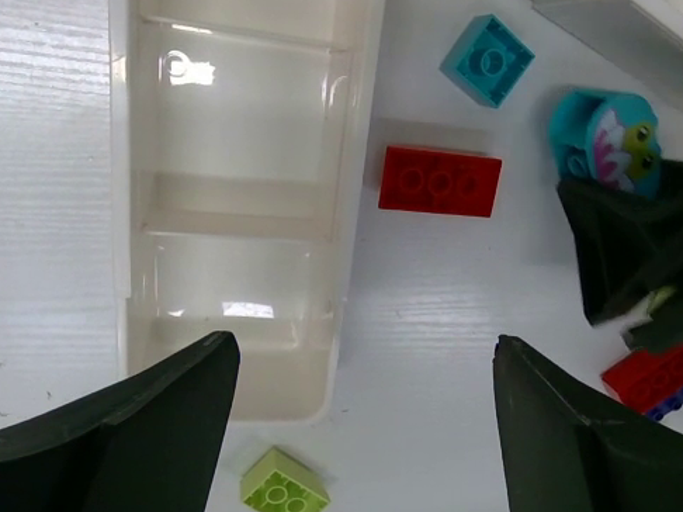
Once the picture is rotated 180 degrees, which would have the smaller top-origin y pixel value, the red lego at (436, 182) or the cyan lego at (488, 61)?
The red lego
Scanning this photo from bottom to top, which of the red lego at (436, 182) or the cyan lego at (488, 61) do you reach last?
The cyan lego
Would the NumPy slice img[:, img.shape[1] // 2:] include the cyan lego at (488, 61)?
Yes
